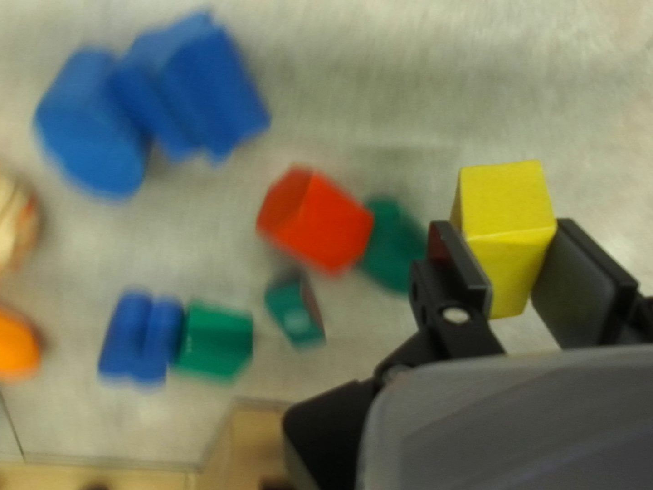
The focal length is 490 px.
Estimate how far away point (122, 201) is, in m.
0.232
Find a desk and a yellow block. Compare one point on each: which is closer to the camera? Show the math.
Desk: at (622, 109), depth ≈ 21.5 cm
Yellow block: at (505, 214), depth ≈ 14.8 cm
Comparison: 14.8 < 21.5
Answer: yellow block
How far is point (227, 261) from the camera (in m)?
0.267
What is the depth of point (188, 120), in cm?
16.8
